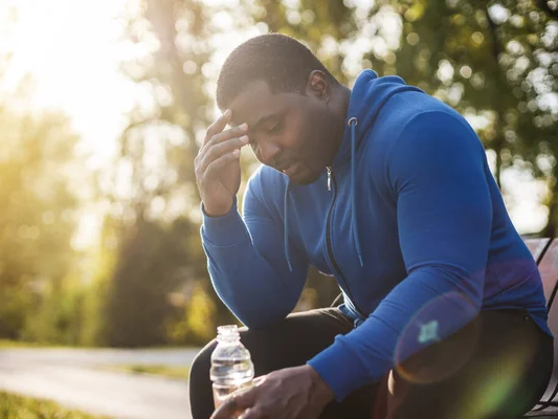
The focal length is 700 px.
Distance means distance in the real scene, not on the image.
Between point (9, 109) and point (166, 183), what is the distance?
385cm

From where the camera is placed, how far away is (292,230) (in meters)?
2.93

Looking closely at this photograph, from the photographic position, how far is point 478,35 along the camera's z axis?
9770 mm

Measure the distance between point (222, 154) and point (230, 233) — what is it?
0.33 m

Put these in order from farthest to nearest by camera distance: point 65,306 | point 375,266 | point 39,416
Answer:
point 65,306
point 39,416
point 375,266

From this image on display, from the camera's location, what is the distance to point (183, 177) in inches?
645

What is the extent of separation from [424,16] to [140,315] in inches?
407

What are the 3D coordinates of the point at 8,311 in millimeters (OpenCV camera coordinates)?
(-8267, 3124, 21478)

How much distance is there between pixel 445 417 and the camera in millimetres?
2014

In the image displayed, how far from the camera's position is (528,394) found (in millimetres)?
2210

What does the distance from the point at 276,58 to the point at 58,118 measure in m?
25.0

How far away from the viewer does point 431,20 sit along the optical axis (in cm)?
780

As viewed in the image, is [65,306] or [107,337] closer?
[107,337]

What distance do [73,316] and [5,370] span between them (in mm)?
9704

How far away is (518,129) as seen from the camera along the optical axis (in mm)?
9541

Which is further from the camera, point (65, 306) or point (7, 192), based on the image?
point (7, 192)

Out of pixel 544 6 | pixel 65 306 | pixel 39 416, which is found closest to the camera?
pixel 39 416

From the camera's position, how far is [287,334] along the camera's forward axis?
2.79 meters

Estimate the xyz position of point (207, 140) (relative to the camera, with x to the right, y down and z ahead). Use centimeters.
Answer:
(-27, -26, 266)

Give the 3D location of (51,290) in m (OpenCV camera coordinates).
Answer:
(-6.70, 2.39, 20.69)

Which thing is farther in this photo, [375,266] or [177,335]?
[177,335]

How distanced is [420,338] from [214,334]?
14212 millimetres

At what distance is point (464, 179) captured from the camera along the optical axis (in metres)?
2.01
